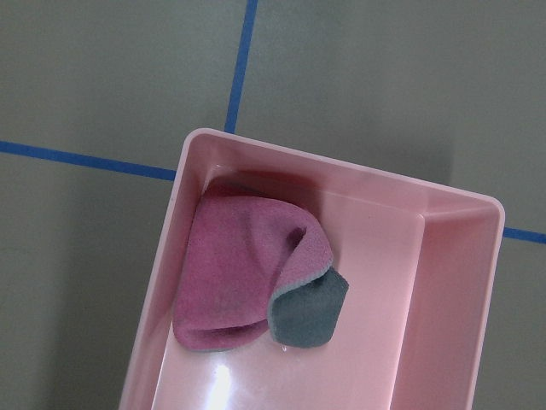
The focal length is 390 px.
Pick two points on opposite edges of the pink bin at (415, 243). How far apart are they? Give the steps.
Real size ≈ 24.9 cm
Edges: (154, 266), (481, 345)
Size in the image = √((481 − 154)² + (345 − 266)²) = 336 px
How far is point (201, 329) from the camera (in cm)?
34.5
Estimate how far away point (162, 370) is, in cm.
36.1
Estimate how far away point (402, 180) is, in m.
0.297
